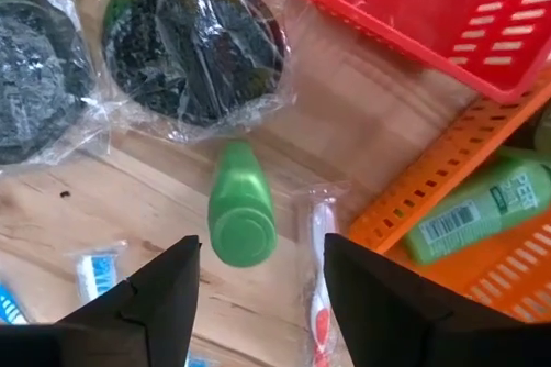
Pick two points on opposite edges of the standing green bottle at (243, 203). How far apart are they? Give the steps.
Real span ≈ 2.2 cm
Opposite edges: (209, 207), (271, 200)
Apparent span = √((271 − 209)² + (207 − 200)²) = 62 px
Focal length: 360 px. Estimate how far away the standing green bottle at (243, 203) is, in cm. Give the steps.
Depth = focal length × real span ÷ apparent span = 360 × 2.2 ÷ 62 = 12.8 cm
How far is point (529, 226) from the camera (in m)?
0.223
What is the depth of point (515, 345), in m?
0.043
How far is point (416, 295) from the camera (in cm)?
6.7
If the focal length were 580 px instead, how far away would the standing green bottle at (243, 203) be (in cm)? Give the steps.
Depth = focal length × real span ÷ apparent span = 580 × 2.2 ÷ 62 = 20.6 cm
